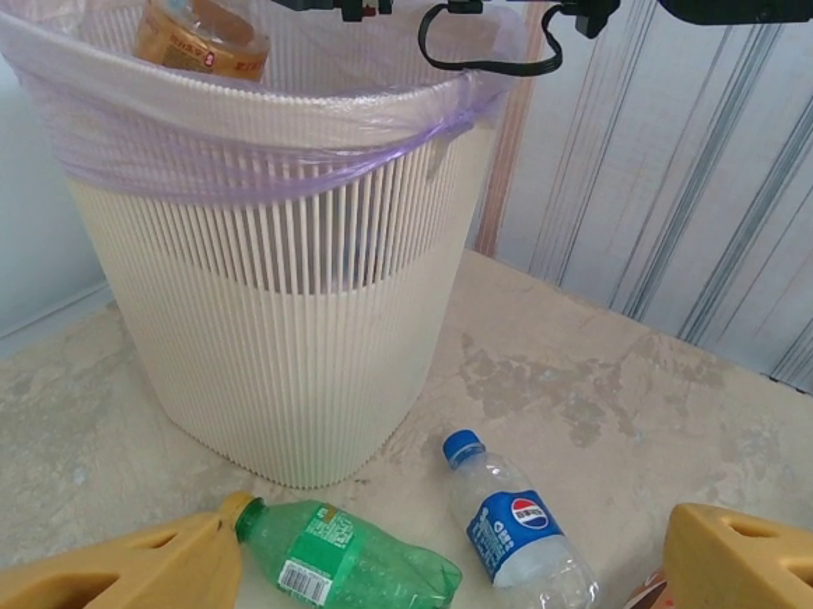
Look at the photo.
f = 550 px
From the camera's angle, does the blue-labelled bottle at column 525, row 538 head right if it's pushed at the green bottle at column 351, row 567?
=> No.
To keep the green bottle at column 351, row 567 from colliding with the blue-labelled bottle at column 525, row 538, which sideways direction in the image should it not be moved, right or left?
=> Right.
